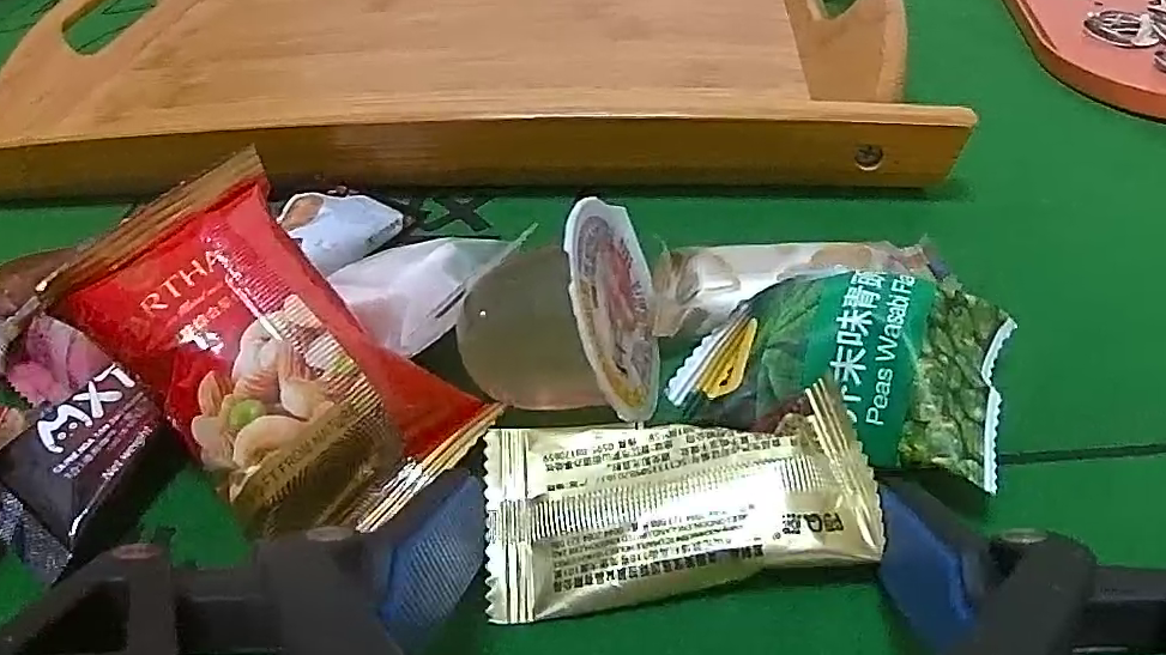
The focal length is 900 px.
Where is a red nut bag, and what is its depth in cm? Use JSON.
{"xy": [313, 426], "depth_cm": 15.6}
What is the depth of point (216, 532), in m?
0.17
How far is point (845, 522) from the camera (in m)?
0.15
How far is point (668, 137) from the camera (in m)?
0.26
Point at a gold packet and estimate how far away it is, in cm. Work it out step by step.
Pixel: (599, 517)
Edges: (664, 426), (689, 591)
Span in pixels = √((689 − 664)² + (591 − 426)²) = 167 px
Actual span ≈ 3.2 cm
Depth = focal length × actual span / span in pixels = 900 × 3.2 / 167 = 17.2 cm
